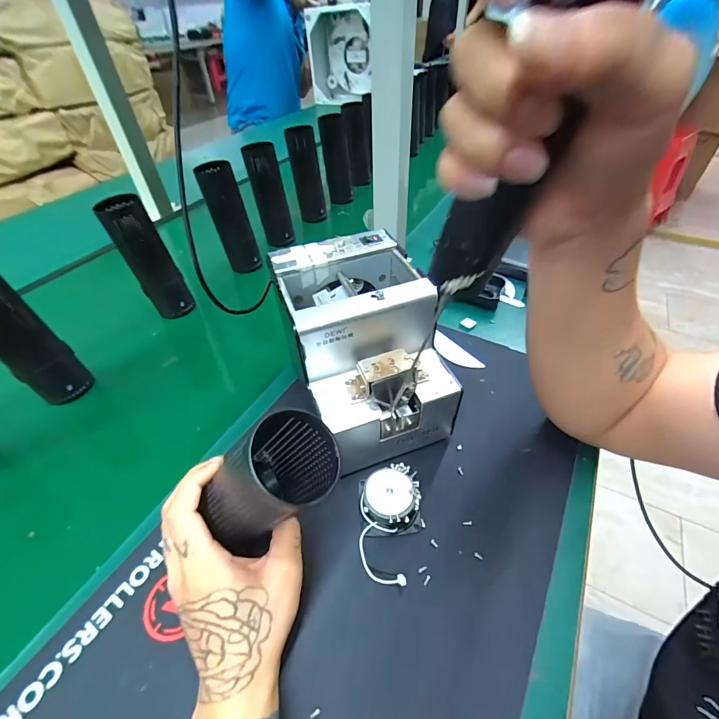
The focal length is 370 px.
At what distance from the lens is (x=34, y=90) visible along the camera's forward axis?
1.49 m

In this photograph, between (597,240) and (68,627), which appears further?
(68,627)

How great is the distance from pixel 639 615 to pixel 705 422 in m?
0.95

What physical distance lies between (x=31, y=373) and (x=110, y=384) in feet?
0.35

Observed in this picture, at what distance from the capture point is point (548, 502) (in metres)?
0.33

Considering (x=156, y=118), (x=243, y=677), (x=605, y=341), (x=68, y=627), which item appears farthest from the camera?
(x=156, y=118)

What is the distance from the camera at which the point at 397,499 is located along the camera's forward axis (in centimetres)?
30.3

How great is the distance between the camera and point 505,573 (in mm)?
289

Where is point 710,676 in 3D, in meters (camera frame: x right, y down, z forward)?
(0.189, 0.171, 0.197)

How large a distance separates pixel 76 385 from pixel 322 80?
5.938 feet

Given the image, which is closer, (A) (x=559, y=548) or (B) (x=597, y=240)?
(B) (x=597, y=240)

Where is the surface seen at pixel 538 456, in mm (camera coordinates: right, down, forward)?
(176, 95, 360)

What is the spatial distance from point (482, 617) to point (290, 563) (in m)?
0.15

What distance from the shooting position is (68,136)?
158.0 cm

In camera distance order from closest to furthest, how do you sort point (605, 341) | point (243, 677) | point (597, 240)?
point (597, 240)
point (243, 677)
point (605, 341)

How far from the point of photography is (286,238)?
27.30 inches

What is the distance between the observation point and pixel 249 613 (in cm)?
21.7

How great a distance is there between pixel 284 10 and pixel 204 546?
7.207ft

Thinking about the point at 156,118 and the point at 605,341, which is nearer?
the point at 605,341

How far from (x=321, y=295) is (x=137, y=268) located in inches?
12.44

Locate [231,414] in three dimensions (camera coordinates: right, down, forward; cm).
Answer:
(-22.5, 9.6, 64.3)

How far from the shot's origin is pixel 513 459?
357 mm

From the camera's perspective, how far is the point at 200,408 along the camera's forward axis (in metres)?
0.61
